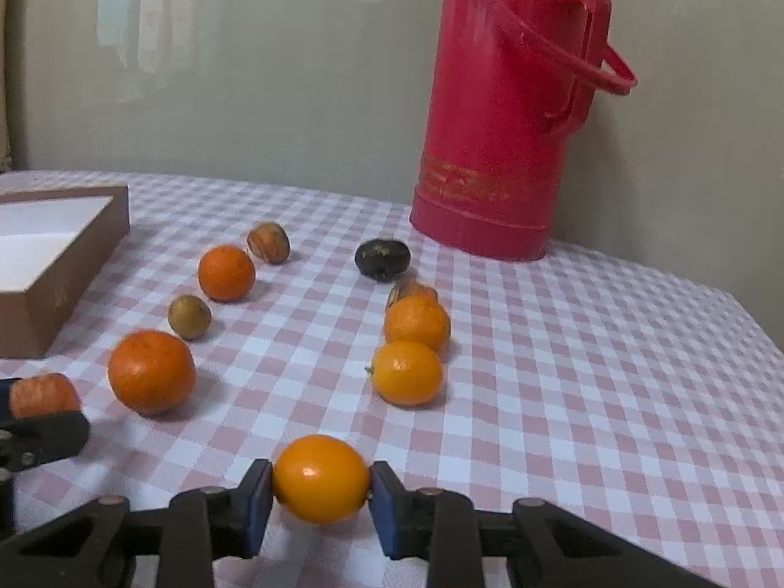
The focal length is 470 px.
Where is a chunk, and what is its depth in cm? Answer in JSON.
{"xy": [44, 395], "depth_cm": 15.7}
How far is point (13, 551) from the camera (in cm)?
6.1
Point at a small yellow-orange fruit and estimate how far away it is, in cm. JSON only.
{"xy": [321, 478], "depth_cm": 12.9}
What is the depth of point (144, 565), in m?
0.136
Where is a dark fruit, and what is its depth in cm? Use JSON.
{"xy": [381, 258], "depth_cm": 33.3}
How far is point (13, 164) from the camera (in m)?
0.663
